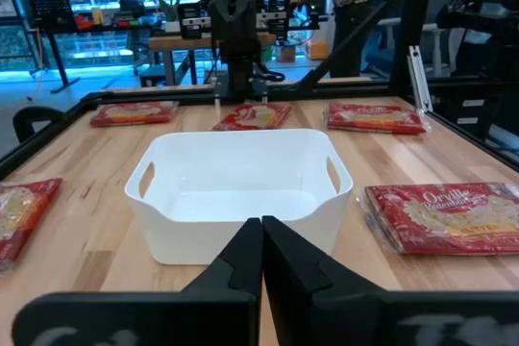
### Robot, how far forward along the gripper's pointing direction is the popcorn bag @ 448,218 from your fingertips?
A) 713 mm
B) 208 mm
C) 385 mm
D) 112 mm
B)

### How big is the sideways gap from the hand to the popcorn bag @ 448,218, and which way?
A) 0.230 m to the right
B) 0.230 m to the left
A)

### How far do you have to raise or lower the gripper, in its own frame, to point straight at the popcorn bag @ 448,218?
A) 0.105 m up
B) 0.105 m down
B)

